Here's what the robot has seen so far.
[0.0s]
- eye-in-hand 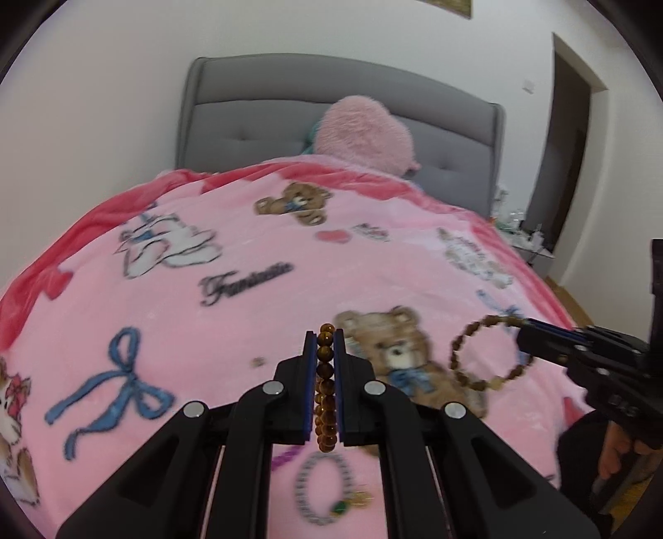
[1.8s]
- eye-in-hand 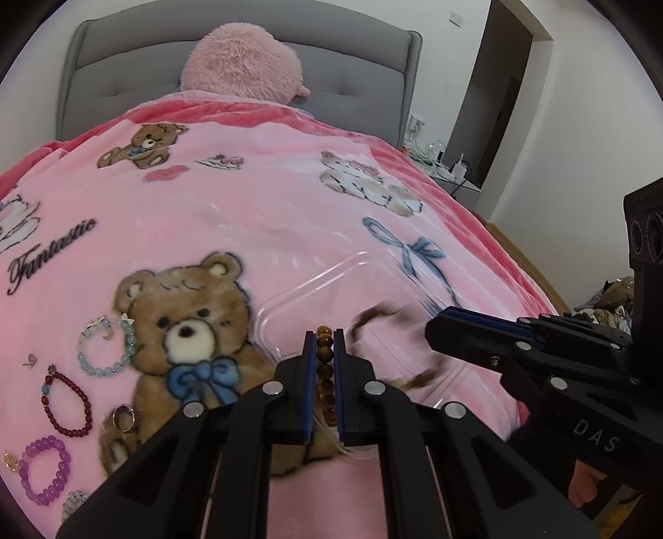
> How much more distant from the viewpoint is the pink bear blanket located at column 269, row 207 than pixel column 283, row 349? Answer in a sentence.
How much farther the pink bear blanket located at column 269, row 207 is than pixel column 283, row 349 from the camera: 13.5 cm.
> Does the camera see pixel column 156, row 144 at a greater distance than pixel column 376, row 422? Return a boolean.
True
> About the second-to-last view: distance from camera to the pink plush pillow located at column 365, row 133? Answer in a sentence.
By my estimate, the pink plush pillow located at column 365, row 133 is 81.2 cm from the camera.
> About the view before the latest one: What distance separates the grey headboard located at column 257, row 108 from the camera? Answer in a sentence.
In camera coordinates, the grey headboard located at column 257, row 108 has a depth of 89.9 cm.
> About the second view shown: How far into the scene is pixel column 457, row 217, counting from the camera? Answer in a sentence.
The distance between the lens and pixel column 457, row 217 is 52.3 cm.
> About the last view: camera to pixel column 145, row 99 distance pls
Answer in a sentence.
Pixel column 145, row 99 sits 54.4 cm from the camera.
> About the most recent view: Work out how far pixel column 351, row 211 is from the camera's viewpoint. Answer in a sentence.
The distance from the camera to pixel column 351, row 211 is 36.1 cm.
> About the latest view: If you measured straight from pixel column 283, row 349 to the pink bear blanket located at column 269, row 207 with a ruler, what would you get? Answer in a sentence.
The straight-line distance between pixel column 283, row 349 and the pink bear blanket located at column 269, row 207 is 20.6 cm.
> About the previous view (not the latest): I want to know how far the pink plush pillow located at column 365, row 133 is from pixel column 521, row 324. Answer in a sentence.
The segment joining the pink plush pillow located at column 365, row 133 and pixel column 521, row 324 has a length of 87.9 cm.
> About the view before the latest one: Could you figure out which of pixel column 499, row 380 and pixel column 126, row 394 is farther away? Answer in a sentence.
When pixel column 499, row 380 and pixel column 126, row 394 are compared by camera distance, the farther is pixel column 499, row 380.
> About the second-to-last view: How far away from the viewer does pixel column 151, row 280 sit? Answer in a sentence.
The camera sees pixel column 151, row 280 at a depth of 33.3 cm.
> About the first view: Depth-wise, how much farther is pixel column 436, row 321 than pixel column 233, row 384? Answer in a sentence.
The depth gap between pixel column 233, row 384 and the farther pixel column 436, row 321 is 13.0 cm.
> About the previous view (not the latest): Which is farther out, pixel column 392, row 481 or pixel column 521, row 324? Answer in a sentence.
Between pixel column 392, row 481 and pixel column 521, row 324, the object deeper in the scene is pixel column 521, row 324.
